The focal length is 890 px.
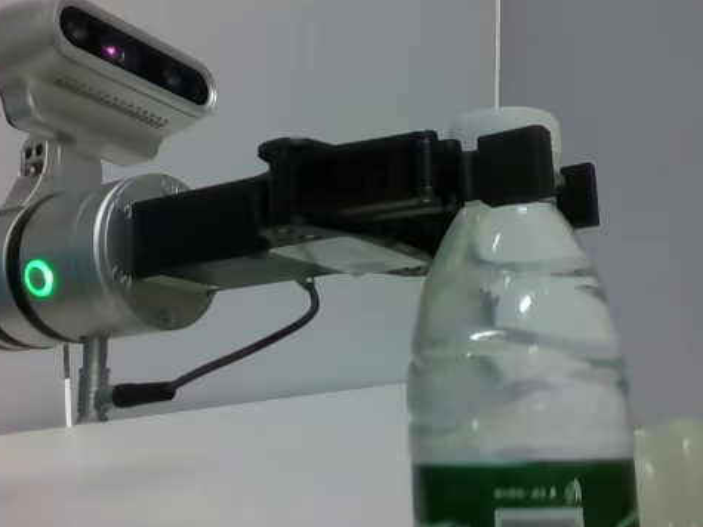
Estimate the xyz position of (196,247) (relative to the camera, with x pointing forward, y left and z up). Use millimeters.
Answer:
(278, 48, 5)

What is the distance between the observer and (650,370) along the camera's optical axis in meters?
0.677

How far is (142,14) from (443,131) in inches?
11.34

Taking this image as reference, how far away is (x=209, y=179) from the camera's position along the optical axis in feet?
2.562

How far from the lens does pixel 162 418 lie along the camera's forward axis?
77.1cm

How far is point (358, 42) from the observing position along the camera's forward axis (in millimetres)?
805

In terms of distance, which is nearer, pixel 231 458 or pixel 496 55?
pixel 231 458

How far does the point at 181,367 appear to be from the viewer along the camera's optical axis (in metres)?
0.795

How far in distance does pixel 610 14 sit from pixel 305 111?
0.895 feet

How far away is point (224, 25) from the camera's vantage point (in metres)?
0.764

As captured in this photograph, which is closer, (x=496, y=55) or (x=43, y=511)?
(x=43, y=511)

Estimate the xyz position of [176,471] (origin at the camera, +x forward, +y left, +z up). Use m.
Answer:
(0.642, 0.122, -0.145)

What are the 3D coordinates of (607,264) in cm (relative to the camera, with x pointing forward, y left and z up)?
(71.7, -20.7, -0.1)

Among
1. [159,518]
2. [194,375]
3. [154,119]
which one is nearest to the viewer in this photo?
[154,119]

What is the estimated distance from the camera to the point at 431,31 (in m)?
0.827

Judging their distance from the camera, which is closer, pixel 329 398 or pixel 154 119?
pixel 154 119

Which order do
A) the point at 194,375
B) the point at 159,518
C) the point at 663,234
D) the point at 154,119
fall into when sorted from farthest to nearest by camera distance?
the point at 194,375, the point at 663,234, the point at 159,518, the point at 154,119

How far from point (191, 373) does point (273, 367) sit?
7.4 centimetres

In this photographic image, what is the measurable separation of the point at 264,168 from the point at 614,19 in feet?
1.047

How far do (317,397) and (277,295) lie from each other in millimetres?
101

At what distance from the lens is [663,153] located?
0.644 metres

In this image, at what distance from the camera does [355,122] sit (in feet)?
2.676

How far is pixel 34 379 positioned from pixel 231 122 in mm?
267
